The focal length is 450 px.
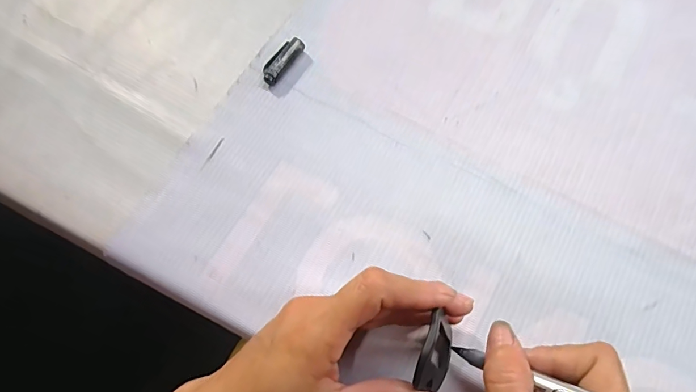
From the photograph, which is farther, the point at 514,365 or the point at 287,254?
the point at 287,254

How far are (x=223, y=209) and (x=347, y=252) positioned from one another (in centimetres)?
8.7

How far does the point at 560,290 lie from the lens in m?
0.271

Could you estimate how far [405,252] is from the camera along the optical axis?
28.0 centimetres

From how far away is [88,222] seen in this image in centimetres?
29.8

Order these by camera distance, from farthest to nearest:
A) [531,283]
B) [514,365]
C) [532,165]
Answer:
[532,165]
[531,283]
[514,365]

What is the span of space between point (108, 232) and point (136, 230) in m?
0.020

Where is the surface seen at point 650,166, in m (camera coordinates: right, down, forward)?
(0.204, -0.020, 0.300)

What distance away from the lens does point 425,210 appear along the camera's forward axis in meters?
0.291

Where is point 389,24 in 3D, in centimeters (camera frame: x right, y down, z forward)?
(3.2, -13.2, 34.8)

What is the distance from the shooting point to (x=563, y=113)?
0.316 m

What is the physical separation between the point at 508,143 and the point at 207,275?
0.717 feet

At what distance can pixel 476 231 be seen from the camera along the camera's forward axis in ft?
0.938

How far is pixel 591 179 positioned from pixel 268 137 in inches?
8.68

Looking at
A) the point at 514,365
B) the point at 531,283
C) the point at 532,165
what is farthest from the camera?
the point at 532,165

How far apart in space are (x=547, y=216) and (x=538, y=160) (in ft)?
0.133

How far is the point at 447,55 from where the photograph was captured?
0.337m

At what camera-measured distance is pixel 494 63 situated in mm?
332

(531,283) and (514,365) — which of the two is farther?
(531,283)

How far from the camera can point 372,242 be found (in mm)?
282

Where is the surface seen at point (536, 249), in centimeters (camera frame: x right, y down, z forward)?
(11.9, 3.4, 28.0)

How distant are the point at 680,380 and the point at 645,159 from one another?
0.462 ft
